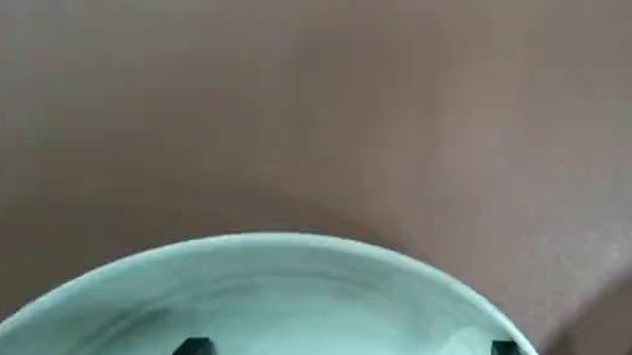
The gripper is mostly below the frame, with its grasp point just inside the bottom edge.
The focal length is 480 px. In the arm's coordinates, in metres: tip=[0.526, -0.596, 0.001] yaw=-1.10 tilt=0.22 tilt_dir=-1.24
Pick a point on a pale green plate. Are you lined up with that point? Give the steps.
Pale green plate: pixel (292, 333)
Spot straight below the gripper: (354, 346)
Offset right in the image ≈ -0.020 m
Offset up in the image ≈ 0.009 m
Image right, in the arm's axes = (cos(yaw), sin(yaw)) = (cos(-1.10), sin(-1.10)) = (0.454, -0.891)
Image up, in the arm's axes = (-sin(yaw), cos(yaw)) = (0.891, 0.454)
Move = offset right × image right + offset up × image up = -0.020 × (0.454, -0.891) + 0.009 × (0.891, 0.454) = (-0.001, 0.022) m
Target = tip + move = (0.526, -0.596) + (-0.001, 0.022) = (0.525, -0.574) m
Distance to move = √((-0.001)² + 0.022²) = 0.022 m
Lined up (within 0.02 m)? 0.022 ≥ 0.02, so no
